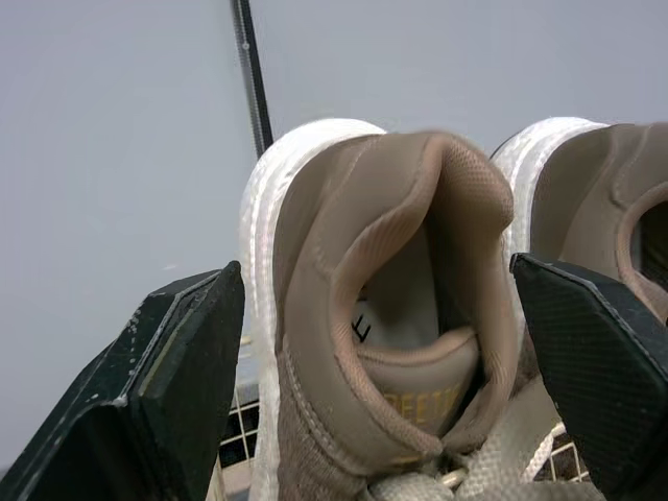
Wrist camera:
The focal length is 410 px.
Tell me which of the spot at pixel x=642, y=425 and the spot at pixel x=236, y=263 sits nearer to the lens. the spot at pixel x=642, y=425
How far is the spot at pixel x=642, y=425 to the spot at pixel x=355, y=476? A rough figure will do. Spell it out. six centimetres
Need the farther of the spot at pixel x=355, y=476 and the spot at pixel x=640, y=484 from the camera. the spot at pixel x=355, y=476
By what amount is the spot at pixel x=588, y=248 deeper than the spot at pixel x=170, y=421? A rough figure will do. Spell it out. nine centimetres
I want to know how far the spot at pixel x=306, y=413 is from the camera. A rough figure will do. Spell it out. ten centimetres
